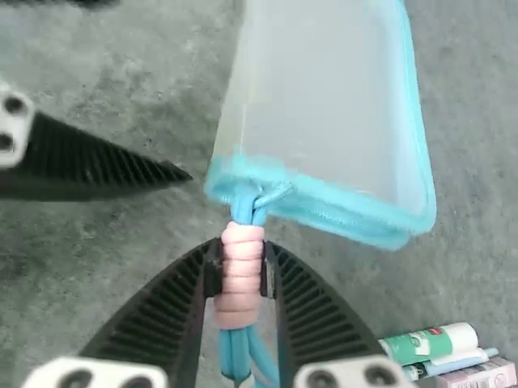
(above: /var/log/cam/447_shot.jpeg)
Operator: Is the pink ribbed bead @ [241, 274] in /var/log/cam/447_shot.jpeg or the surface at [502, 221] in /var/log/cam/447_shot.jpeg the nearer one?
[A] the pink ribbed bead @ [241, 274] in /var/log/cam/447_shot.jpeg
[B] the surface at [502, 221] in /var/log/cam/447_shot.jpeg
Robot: A
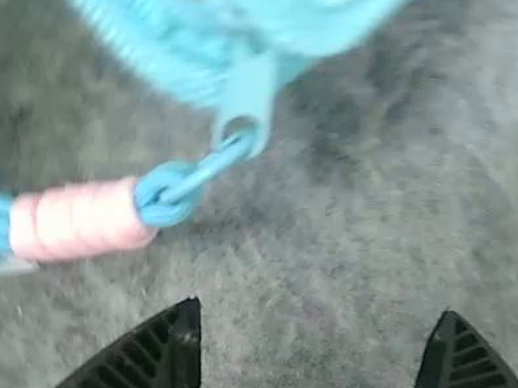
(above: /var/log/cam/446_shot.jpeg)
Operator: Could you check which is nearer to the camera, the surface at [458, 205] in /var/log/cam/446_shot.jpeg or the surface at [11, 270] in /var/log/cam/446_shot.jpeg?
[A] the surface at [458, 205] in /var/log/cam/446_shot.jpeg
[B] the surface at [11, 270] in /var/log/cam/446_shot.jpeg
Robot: B
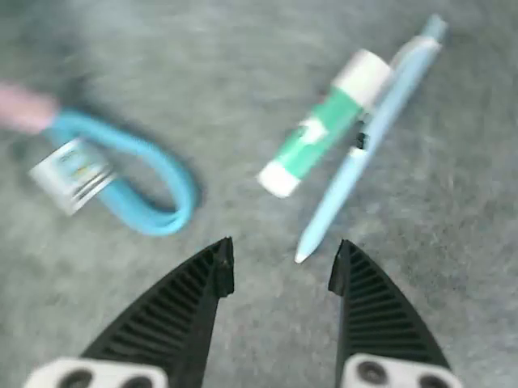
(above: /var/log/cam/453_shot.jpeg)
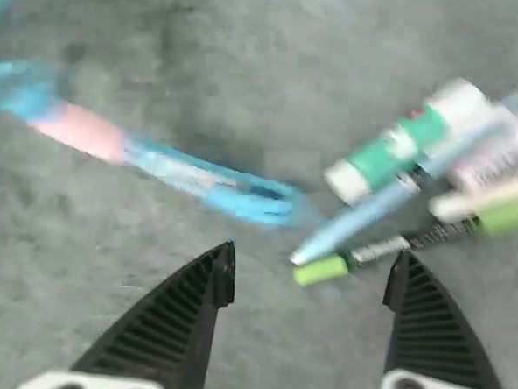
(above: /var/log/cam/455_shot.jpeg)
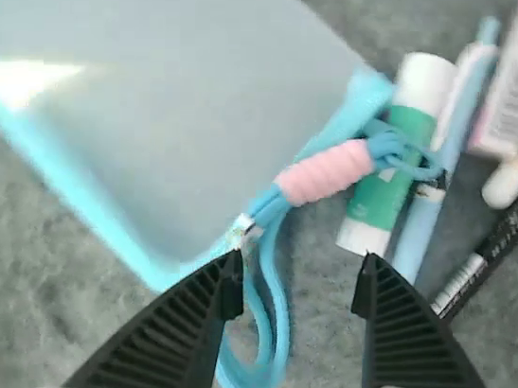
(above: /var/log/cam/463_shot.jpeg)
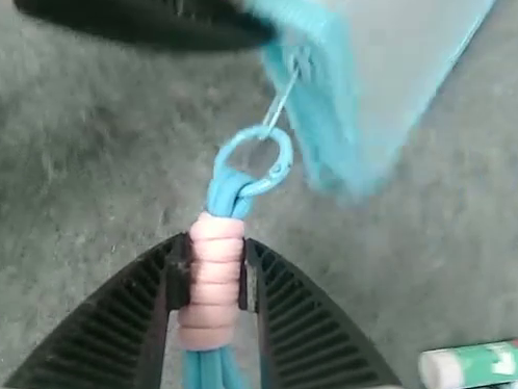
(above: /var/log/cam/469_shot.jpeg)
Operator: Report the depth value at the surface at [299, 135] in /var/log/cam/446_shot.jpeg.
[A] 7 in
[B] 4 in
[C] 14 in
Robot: A
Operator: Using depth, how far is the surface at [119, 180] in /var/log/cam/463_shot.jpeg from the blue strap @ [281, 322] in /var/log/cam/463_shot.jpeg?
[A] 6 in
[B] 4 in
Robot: B
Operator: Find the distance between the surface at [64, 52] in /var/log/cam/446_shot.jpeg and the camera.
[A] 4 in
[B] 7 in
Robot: B
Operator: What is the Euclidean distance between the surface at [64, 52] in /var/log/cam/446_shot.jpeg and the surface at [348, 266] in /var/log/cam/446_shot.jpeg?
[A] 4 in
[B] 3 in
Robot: A
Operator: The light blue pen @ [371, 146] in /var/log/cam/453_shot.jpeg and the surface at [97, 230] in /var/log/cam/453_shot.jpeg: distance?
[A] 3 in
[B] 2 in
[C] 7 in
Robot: C
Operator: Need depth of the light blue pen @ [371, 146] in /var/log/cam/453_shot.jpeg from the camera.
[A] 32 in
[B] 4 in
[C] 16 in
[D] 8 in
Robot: D
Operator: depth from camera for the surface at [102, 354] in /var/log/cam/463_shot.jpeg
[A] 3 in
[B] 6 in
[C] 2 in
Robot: A
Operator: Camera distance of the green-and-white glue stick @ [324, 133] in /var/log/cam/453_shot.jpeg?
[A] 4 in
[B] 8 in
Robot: B
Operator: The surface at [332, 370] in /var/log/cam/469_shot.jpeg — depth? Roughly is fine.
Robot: 3 in
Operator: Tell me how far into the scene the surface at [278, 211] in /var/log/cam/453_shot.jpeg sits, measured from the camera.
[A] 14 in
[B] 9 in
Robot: B
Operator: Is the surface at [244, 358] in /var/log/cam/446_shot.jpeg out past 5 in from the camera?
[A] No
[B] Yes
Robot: B
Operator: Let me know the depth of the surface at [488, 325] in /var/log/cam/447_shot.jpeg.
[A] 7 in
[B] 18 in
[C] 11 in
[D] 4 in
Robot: C
